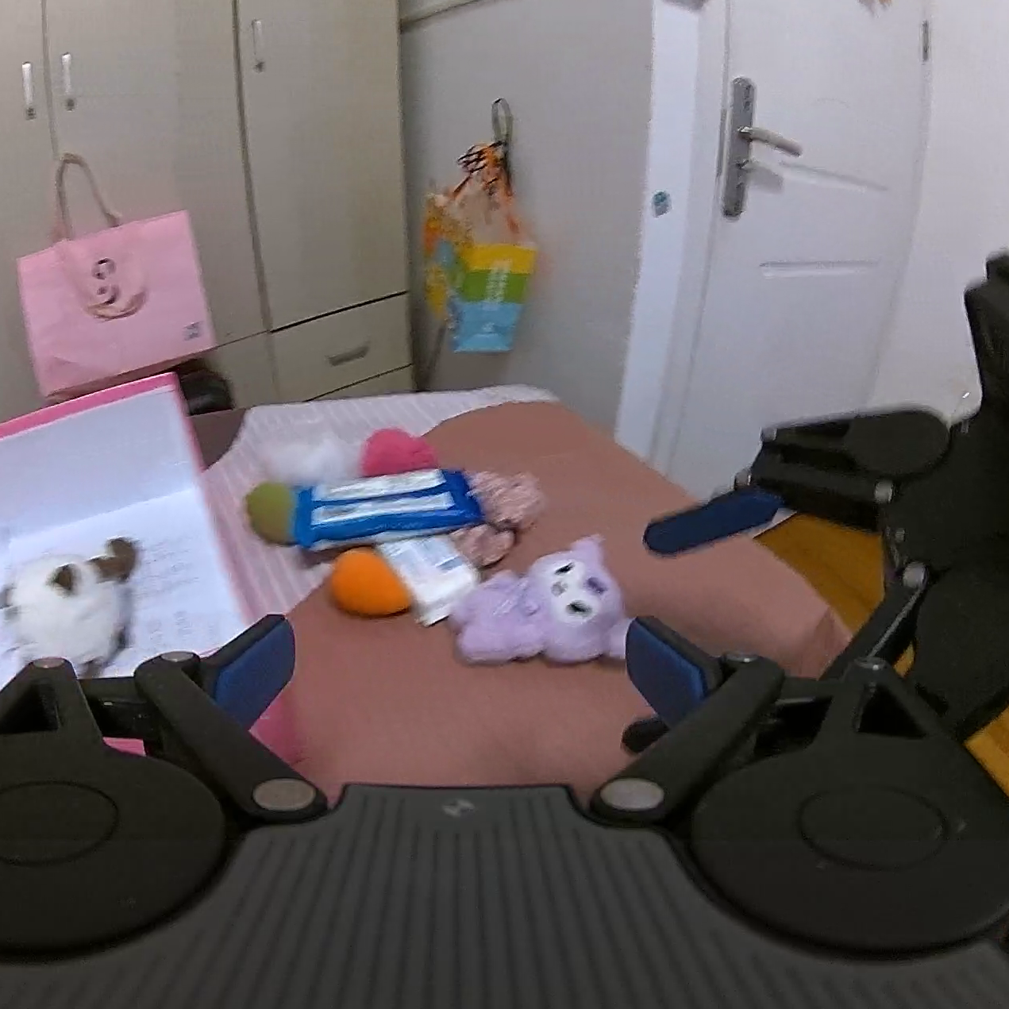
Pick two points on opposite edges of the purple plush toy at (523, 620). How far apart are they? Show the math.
Actual size ≈ 10.2 cm
Opposite edges: (457, 640), (620, 593)
Size in pixels = sqrt((620 - 457)^2 + (640 - 593)^2) = 170 px
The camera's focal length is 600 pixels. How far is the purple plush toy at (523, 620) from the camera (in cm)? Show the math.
Depth = focal length * actual size / size in pixels = 600 * 10.2 / 170 = 36.0 cm
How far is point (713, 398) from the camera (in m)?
0.980
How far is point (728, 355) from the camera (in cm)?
93.6
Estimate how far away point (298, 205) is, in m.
1.053
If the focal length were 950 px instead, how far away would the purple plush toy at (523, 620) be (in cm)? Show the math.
Depth = focal length * actual size / size in pixels = 950 * 10.2 / 170 = 57.0 cm
